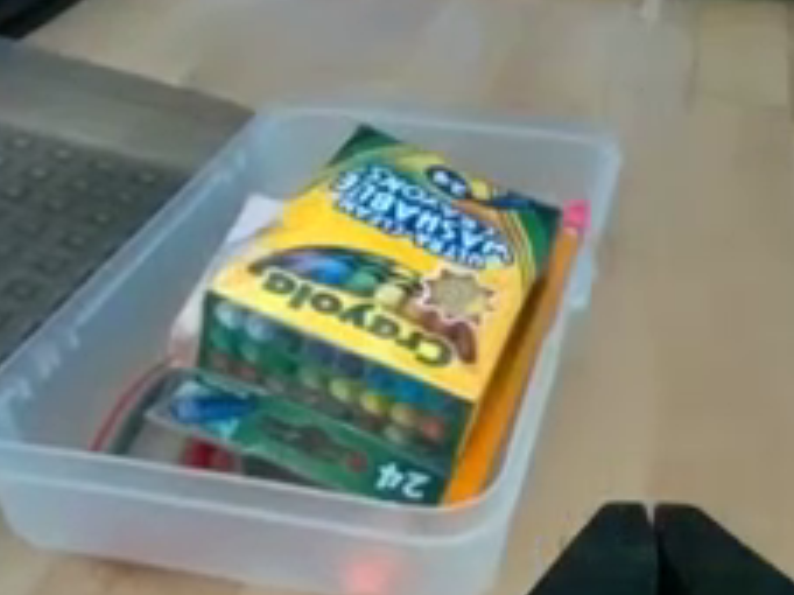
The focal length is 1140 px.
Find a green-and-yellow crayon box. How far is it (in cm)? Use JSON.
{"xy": [369, 299], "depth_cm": 28.9}
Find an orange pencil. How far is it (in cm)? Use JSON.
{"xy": [491, 428], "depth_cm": 29.4}
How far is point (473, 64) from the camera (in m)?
0.562
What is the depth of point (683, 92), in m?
0.545
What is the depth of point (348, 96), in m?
0.523
